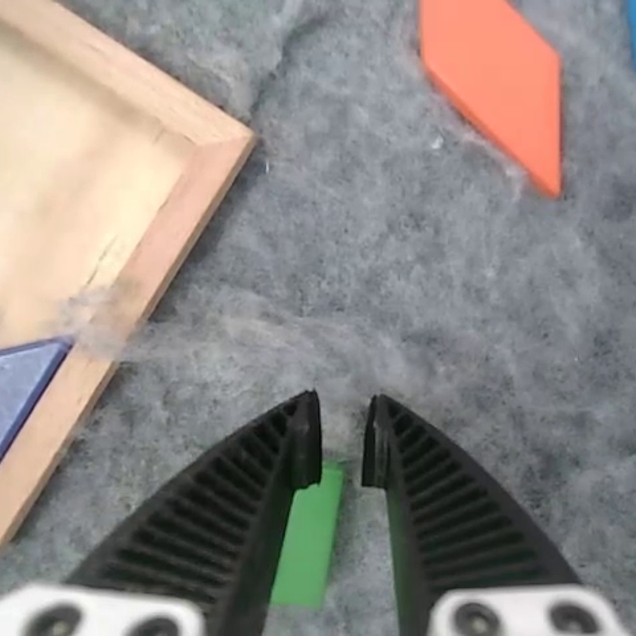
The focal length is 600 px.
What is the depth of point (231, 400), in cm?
15.6
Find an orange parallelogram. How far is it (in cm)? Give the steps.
Location: (492, 78)
Opposite edges: (466, 119), (547, 42)
Size in the image = √((547 - 466)² + (119 - 42)²) = 112 px
Physical size ≈ 2.8 cm
Distance from the camera = focal length · physical size / size in the image = 600 · 2.8 / 112 = 15.0 cm
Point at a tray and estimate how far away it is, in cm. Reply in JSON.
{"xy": [180, 186], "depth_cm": 14.5}
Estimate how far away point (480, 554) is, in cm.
8.7
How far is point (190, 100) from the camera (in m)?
0.147
